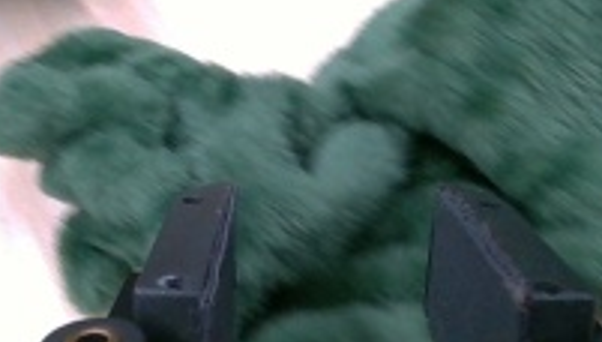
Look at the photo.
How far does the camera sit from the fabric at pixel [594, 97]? Roughly 13.8 centimeters
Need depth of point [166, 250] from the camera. Roughly 8.1 centimeters
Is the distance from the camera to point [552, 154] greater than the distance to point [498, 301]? Yes
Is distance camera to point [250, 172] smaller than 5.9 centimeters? No
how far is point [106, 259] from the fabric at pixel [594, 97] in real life Roughly 11.0 centimeters
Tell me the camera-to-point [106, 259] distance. Roughly 14.4 centimeters
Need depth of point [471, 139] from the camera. Roughly 14.1 centimeters
